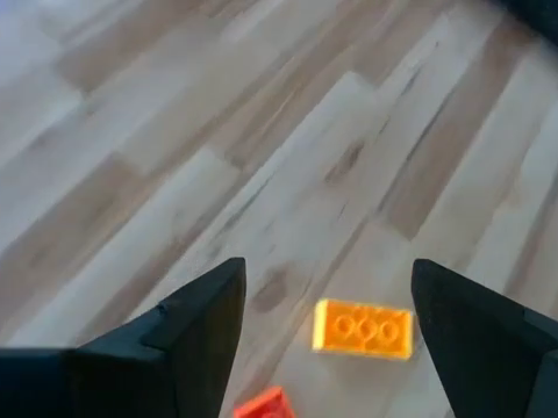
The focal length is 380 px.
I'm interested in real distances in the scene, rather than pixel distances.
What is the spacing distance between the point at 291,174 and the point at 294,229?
44mm

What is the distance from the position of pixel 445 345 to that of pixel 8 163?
0.291 metres

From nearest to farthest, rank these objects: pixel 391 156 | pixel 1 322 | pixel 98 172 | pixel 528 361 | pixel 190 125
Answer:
pixel 528 361 → pixel 1 322 → pixel 98 172 → pixel 190 125 → pixel 391 156

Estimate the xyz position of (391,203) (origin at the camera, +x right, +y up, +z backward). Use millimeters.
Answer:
(93, 4, -308)

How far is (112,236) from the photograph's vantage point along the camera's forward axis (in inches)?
10.29

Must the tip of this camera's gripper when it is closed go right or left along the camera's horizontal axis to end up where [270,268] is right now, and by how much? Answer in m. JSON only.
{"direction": "left", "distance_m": 0.023}

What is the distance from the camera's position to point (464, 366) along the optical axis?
0.254ft

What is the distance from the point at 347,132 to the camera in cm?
32.0

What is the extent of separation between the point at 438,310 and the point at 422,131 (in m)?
0.281

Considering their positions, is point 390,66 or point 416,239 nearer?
point 416,239

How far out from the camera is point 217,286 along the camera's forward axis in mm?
85

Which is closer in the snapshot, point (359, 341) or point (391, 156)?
point (359, 341)

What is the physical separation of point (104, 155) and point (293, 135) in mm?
143

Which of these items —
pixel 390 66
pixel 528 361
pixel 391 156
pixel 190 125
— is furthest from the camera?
pixel 390 66

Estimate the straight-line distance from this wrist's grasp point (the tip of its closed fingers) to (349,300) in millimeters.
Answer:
179

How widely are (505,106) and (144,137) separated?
0.340 metres

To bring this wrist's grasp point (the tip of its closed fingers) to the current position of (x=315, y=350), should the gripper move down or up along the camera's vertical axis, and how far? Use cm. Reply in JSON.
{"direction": "down", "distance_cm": 7.9}

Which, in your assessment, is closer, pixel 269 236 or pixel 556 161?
pixel 269 236

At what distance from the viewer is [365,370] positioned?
264mm

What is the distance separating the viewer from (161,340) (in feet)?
0.204

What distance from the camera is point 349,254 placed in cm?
28.8

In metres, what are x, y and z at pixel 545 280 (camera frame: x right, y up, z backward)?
(0.234, -0.063, -0.314)

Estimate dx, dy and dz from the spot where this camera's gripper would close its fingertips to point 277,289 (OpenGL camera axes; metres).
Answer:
(-0.018, -0.038, -0.162)

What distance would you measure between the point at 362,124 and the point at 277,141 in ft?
0.258

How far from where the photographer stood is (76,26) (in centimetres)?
30.3

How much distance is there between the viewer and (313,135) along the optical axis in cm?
31.3

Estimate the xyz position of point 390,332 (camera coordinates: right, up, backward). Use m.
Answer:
(0.076, -0.085, -0.252)
